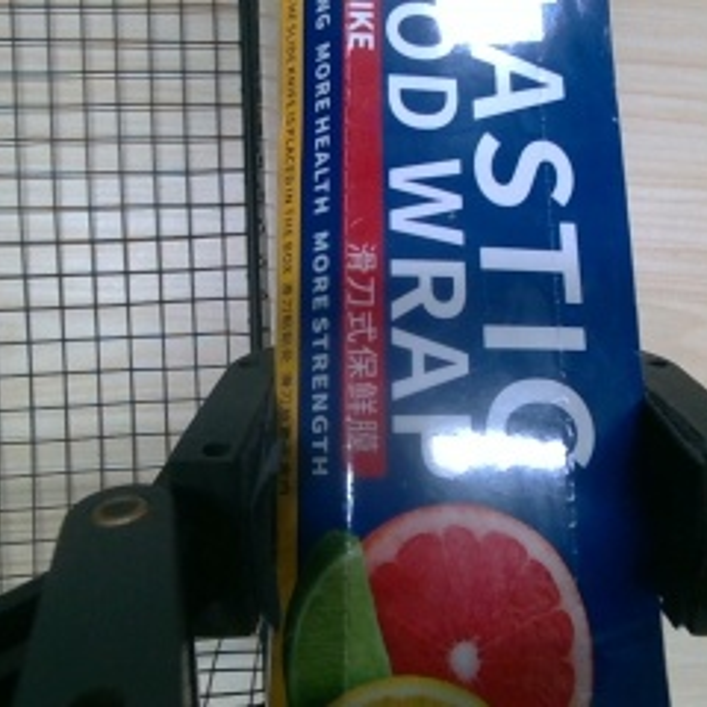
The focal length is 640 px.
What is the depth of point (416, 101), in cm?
9.2
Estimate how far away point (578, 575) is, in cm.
8.1
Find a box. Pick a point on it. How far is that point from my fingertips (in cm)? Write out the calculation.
Where the fingertips would meet: at (437, 396), depth: about 11.4 cm
Box: at (472, 599), depth: about 7.8 cm
Ahead = object depth - fingertip depth = 7.8 - 11.4 = -3.6 cm
Right of the fingertips: about 0.1 cm
Down from the fingertips: about 2.2 cm
Distance = sqrt(ahead^2 + right^2 + down^2) = sqrt((-3.6)^2 + 0.1^2 + 2.2^2) = 4.2 cm
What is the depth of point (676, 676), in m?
0.281
